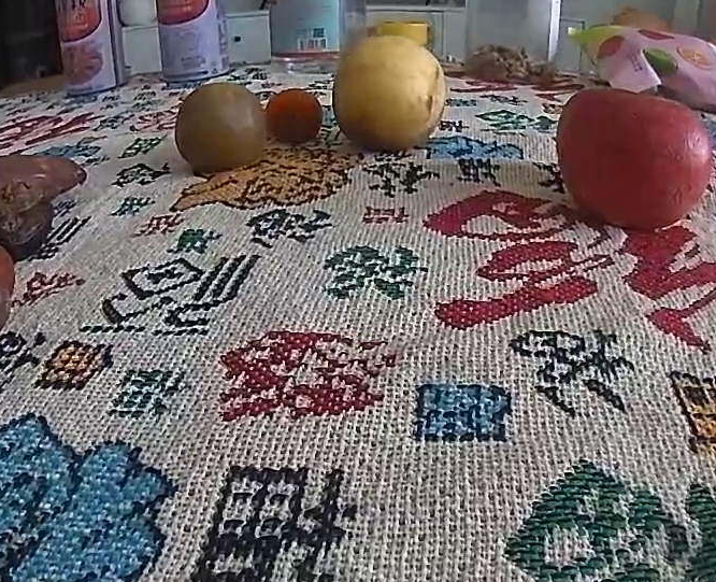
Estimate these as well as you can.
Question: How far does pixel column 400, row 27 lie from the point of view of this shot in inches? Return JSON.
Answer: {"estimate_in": 21.9}

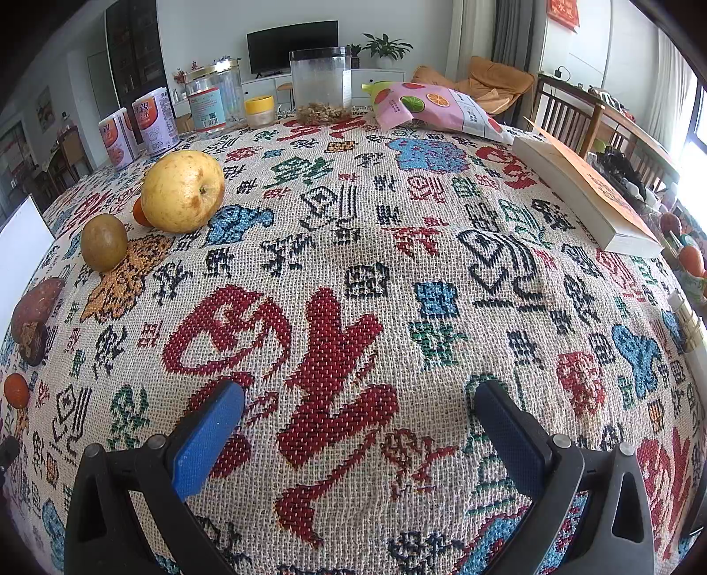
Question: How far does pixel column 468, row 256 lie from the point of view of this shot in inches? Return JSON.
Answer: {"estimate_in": 5.5}

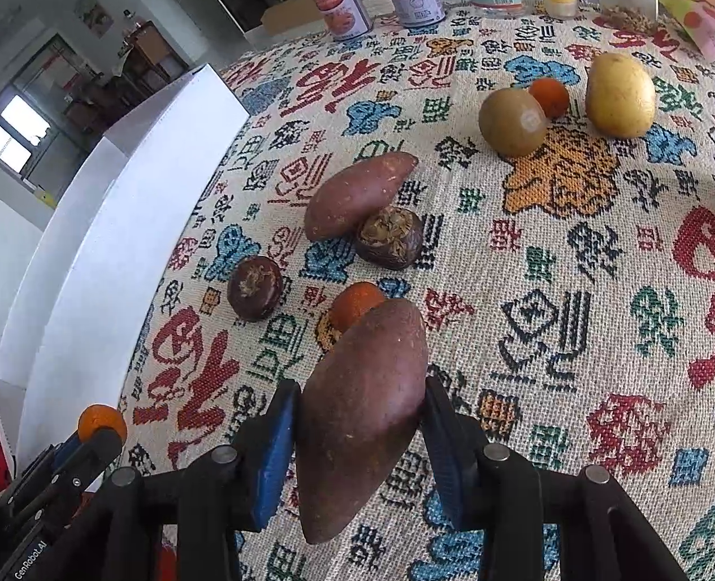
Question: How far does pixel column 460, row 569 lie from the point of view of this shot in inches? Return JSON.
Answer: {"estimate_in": 4.7}

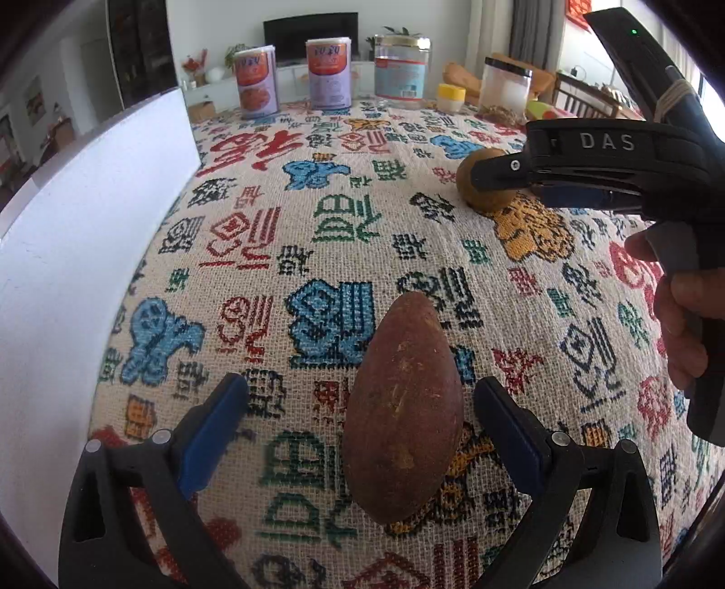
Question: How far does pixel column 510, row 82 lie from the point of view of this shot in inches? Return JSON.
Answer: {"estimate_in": 11.6}

